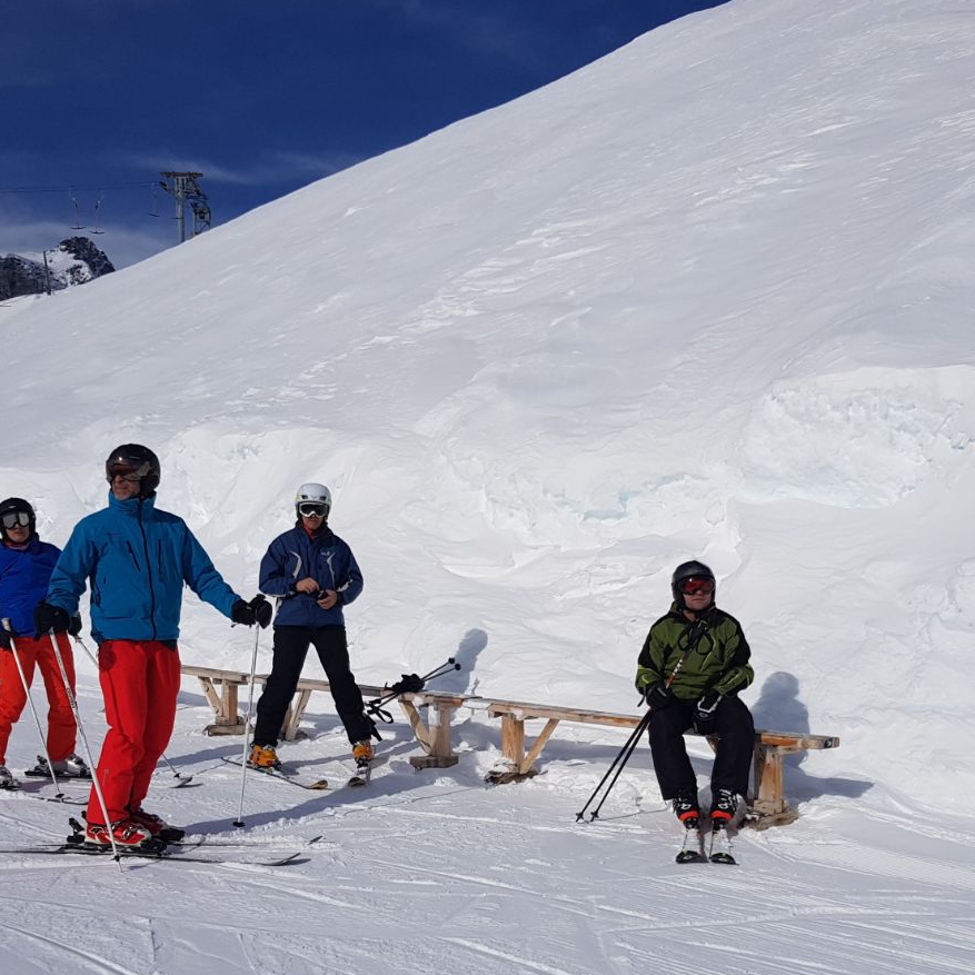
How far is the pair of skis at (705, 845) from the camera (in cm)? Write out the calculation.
Endpoints: (675, 859), (736, 860)
True size ~ 31.0 cm
Apparent size = sqrt((736 - 675)**2 + (860 - 859)**2) = 61 px
Focal length ~ 1190 px
Distance from the camera = focal length * true size / apparent size = 1190 * 31.0 / 61 = 604.8 cm
